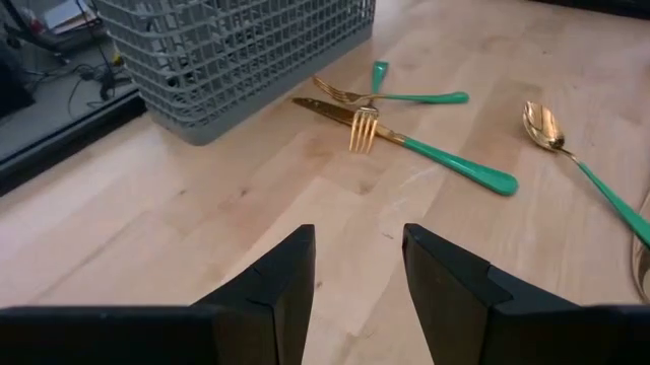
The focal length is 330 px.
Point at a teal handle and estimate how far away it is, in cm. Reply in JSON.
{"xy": [500, 181], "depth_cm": 26.1}
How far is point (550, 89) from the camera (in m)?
0.361
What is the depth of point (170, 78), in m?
0.263
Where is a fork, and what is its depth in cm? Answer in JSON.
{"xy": [348, 97], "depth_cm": 33.1}
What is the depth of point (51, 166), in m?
0.290
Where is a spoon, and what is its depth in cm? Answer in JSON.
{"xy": [540, 122], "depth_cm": 30.0}
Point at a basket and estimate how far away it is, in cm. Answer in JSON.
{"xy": [217, 54], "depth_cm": 26.9}
